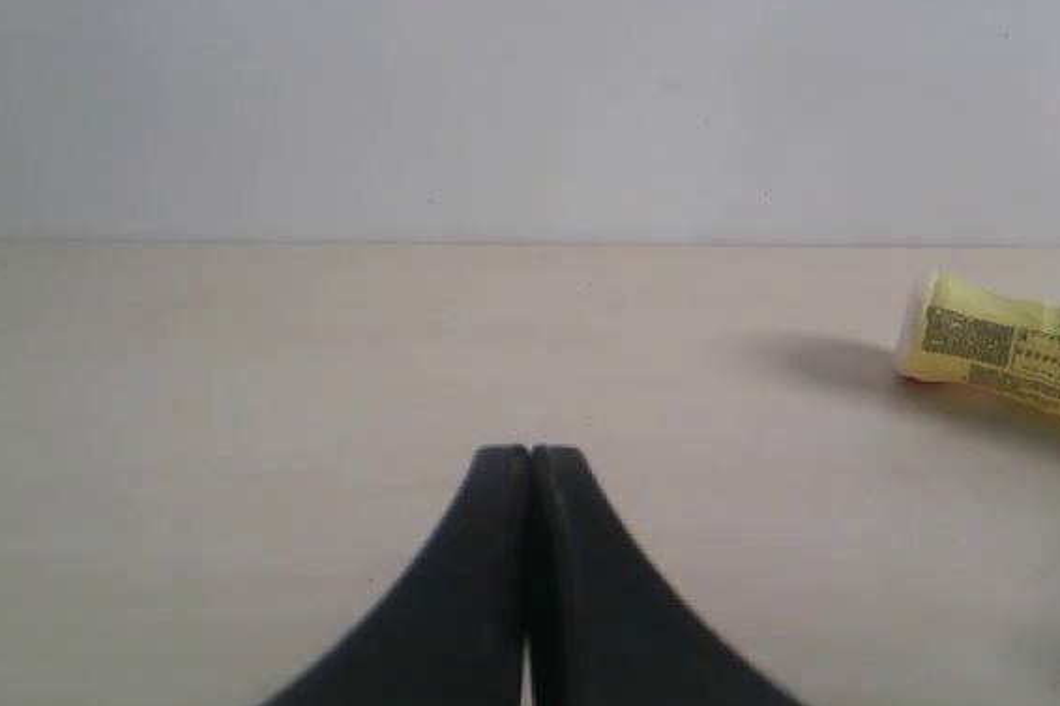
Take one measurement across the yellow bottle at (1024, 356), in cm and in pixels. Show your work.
True size ≈ 5.6 cm
Edges: (1011, 399), (1041, 302)
Size in pixels = √((1041 − 1011)² + (399 − 302)²) = 102 px
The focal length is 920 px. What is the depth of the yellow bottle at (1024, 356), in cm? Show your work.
Depth = focal length × true size ÷ size in pixels = 920 × 5.6 ÷ 102 = 50.5 cm
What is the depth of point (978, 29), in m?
0.655
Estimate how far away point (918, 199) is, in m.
0.724
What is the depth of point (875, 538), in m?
0.424
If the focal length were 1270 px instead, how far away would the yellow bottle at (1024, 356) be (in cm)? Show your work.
Depth = focal length × true size ÷ size in pixels = 1270 × 5.6 ÷ 102 = 69.7 cm
